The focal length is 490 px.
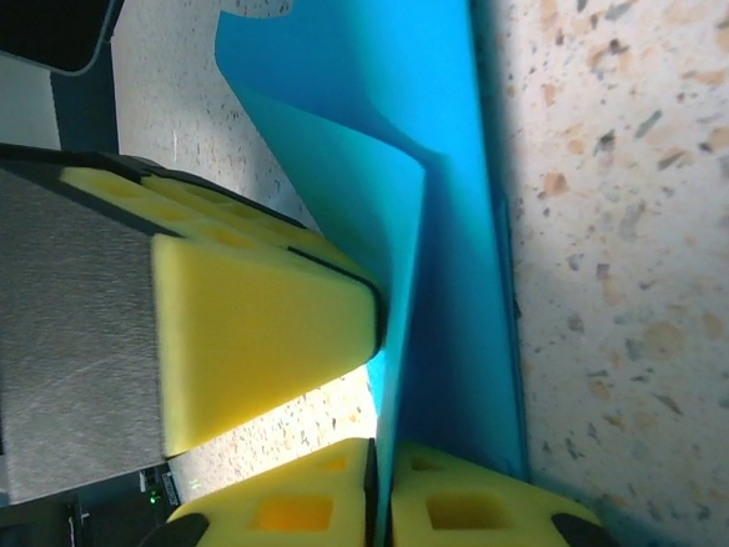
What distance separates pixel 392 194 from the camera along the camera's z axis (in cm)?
9.3

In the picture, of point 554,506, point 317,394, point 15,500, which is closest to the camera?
point 554,506

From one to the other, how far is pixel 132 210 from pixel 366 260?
0.150 ft

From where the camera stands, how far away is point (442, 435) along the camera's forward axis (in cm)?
9.0

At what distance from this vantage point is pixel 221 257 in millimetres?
76

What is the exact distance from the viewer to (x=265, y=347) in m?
0.081

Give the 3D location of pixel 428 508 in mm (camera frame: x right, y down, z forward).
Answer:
(9, 33, 68)

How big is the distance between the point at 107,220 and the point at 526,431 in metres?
0.071

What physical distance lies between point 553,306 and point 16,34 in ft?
0.385

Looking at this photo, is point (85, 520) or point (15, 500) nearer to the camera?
point (15, 500)

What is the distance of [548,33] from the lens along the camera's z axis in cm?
6.6

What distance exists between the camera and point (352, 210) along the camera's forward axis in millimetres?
107

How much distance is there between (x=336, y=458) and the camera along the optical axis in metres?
0.080

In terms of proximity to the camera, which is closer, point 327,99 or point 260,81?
point 327,99

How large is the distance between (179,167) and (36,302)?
0.226 meters

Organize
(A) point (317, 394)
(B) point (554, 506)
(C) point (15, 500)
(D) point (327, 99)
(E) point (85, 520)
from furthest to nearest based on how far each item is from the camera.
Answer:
(E) point (85, 520) → (A) point (317, 394) → (D) point (327, 99) → (C) point (15, 500) → (B) point (554, 506)

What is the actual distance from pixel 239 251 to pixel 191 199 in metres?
0.036

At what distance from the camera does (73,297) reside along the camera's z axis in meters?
0.076

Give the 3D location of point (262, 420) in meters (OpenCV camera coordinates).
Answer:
(-0.040, 0.058, 0.193)

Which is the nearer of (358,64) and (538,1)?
(538,1)

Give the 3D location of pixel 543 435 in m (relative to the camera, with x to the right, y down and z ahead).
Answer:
(0.027, 0.024, 0.073)

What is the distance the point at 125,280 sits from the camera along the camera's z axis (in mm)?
73

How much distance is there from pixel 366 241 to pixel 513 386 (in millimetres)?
44
